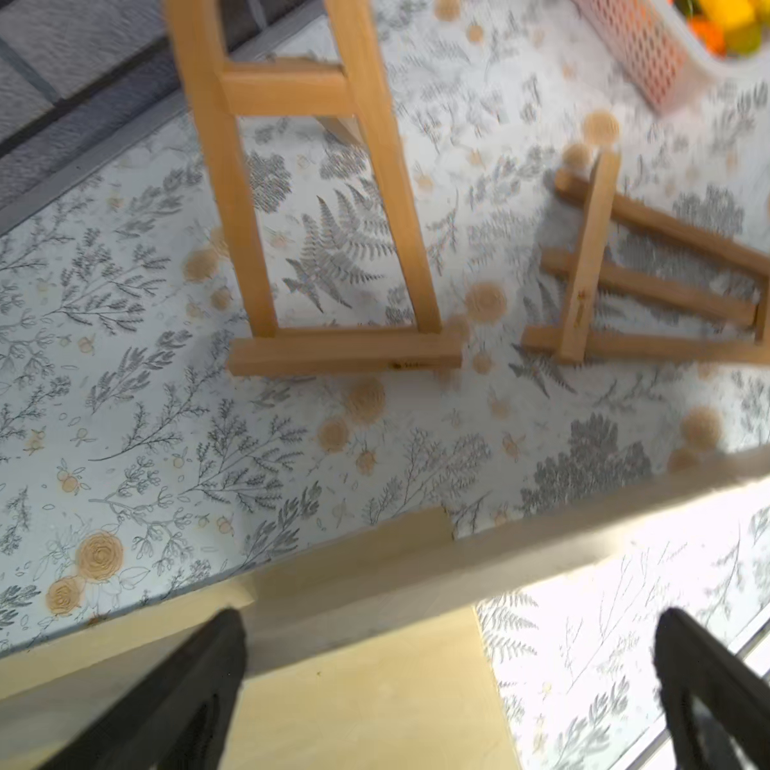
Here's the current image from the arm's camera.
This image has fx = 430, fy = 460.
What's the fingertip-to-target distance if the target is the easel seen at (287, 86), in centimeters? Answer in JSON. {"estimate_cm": 23.9}
